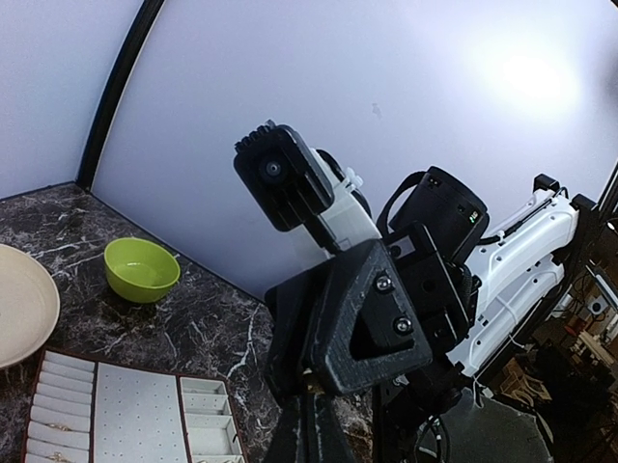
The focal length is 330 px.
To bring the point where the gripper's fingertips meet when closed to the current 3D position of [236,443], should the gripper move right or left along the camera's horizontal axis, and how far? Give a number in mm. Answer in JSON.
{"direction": "left", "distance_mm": 69}

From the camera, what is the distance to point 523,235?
0.293 metres

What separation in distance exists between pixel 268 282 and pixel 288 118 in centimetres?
31.5

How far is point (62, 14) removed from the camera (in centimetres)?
35.7

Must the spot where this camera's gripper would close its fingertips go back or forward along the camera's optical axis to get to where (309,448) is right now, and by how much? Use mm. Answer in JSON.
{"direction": "back", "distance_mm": 27}

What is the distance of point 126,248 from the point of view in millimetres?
444

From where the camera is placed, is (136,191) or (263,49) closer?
(263,49)

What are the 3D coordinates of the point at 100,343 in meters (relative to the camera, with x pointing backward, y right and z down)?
(-0.327, -0.235, 0.131)

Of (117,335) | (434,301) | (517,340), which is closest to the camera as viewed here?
(434,301)

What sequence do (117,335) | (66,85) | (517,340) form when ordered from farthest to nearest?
(517,340), (66,85), (117,335)

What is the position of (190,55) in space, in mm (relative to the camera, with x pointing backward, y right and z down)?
(-556, -214, -345)

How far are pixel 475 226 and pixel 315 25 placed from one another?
0.476 m

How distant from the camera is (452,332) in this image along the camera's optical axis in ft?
0.476

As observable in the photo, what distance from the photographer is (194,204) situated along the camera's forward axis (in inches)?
24.92

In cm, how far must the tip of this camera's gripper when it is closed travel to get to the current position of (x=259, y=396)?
33.8

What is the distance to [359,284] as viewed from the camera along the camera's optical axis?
0.127 meters

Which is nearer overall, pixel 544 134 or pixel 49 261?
pixel 49 261

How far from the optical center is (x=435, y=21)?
0.469 metres

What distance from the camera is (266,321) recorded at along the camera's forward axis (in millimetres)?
540

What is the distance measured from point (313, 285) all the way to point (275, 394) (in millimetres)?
58

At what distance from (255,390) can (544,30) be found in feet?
2.577

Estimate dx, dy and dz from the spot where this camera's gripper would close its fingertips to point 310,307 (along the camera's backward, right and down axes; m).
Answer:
(-0.036, 0.001, -0.025)

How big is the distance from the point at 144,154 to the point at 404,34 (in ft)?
1.821

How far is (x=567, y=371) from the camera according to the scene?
7.240 feet

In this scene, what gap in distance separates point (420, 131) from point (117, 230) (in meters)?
0.566

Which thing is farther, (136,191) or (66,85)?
(136,191)

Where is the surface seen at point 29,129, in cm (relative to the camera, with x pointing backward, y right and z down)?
(-43.0, -48.1, -18.3)
